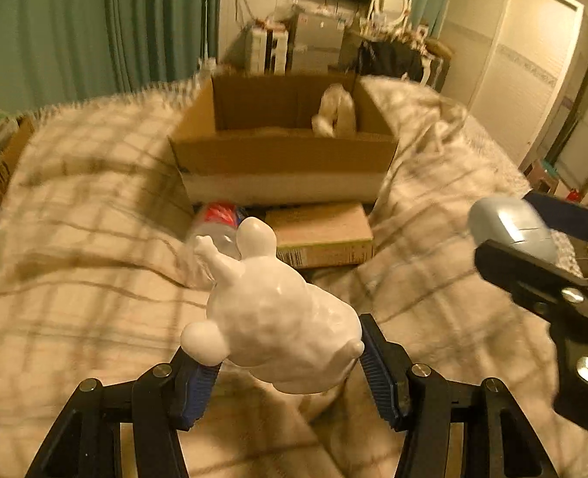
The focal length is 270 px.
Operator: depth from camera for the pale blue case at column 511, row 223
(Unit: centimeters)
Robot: 9.0
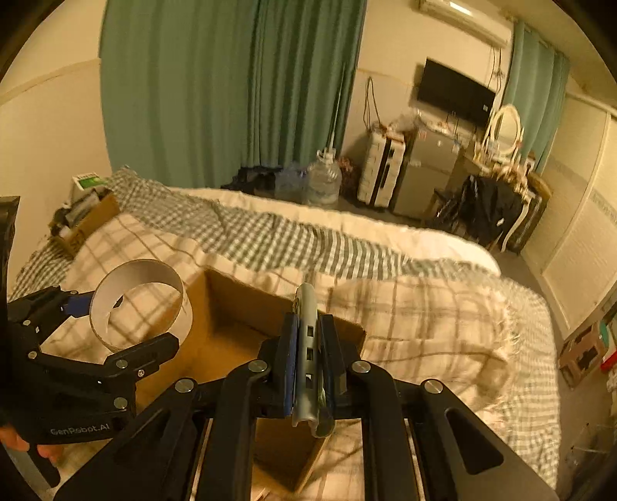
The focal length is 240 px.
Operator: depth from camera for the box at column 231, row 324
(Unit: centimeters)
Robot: 34.4
